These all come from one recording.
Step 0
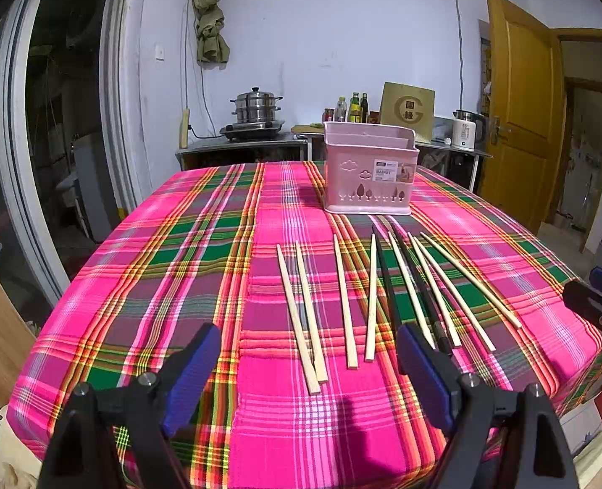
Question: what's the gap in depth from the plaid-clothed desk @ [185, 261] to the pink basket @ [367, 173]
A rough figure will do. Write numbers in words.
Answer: eight centimetres

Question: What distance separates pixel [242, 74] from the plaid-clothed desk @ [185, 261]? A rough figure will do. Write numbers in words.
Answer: one hundred seventy centimetres

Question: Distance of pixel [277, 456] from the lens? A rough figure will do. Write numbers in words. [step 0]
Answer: eleven centimetres

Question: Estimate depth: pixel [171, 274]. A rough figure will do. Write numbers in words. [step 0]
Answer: twenty-seven centimetres

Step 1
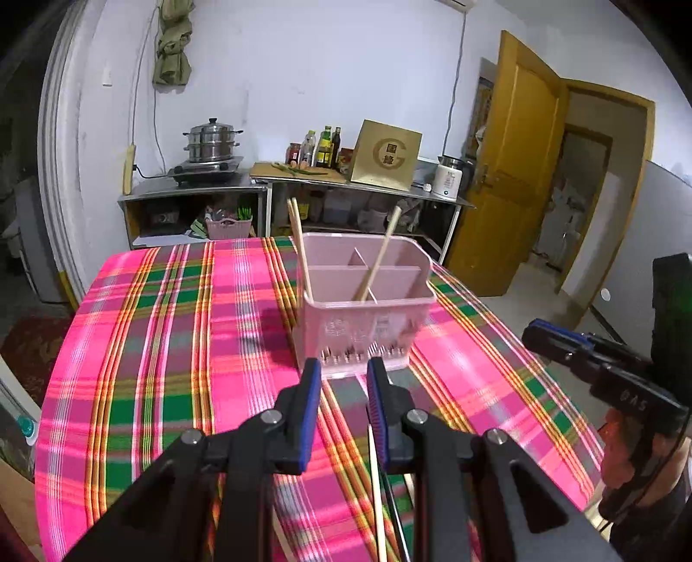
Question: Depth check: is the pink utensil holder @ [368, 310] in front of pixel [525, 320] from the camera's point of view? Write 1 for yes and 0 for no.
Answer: 1

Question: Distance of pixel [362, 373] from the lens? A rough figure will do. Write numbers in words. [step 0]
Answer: sixteen centimetres

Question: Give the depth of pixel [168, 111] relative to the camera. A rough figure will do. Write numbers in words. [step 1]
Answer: one hundred one centimetres

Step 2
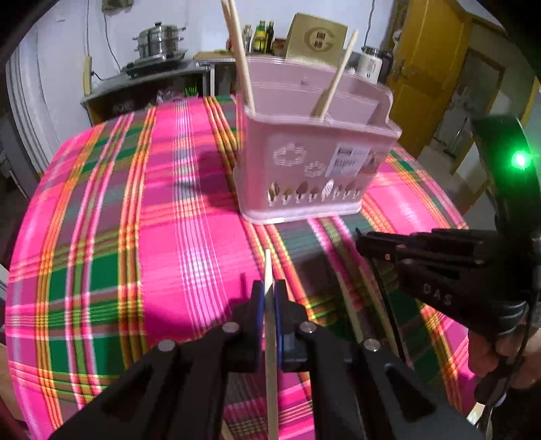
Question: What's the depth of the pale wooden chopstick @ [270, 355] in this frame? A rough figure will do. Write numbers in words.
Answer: eleven centimetres

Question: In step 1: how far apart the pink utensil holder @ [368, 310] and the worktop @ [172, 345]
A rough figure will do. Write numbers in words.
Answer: twenty-six centimetres

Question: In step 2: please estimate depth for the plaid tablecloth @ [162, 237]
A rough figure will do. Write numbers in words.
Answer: eighteen centimetres

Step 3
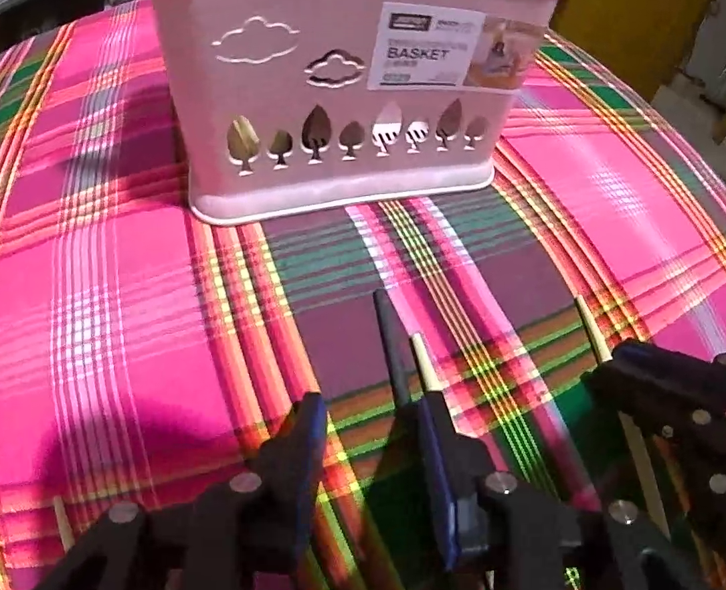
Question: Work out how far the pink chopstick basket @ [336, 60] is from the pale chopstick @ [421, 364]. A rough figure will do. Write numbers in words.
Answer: eleven centimetres

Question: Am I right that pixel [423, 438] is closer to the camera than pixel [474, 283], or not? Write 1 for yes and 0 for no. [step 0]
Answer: 1

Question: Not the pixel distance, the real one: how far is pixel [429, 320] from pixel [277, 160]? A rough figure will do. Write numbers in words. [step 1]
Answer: one hundred thirty-eight centimetres

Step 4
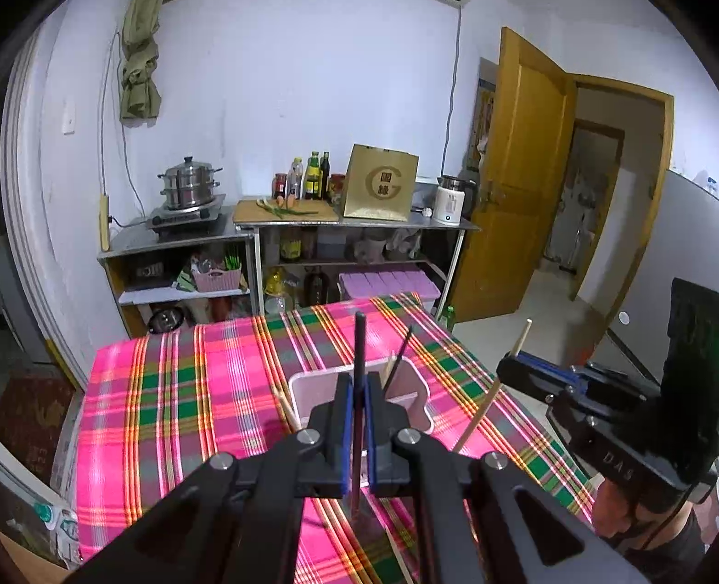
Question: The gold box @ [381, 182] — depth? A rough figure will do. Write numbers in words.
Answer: one hundred twelve centimetres

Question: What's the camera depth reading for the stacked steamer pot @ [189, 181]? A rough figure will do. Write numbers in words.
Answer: ninety-eight centimetres

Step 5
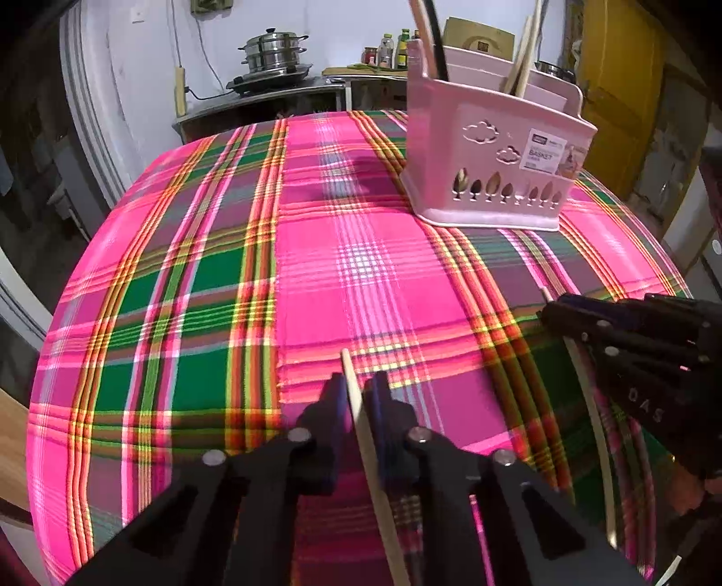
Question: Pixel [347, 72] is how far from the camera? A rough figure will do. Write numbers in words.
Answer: seventy-seven centimetres

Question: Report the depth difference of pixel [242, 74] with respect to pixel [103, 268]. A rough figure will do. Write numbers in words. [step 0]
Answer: one hundred nineteen centimetres

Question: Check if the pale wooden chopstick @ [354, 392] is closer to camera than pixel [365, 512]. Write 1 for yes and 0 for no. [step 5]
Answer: 0

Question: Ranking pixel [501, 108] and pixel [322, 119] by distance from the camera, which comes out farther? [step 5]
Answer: pixel [322, 119]

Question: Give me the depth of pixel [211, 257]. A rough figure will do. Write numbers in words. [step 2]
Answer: eighteen centimetres

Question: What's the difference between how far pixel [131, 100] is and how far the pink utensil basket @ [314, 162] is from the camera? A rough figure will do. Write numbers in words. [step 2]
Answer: sixty-six centimetres

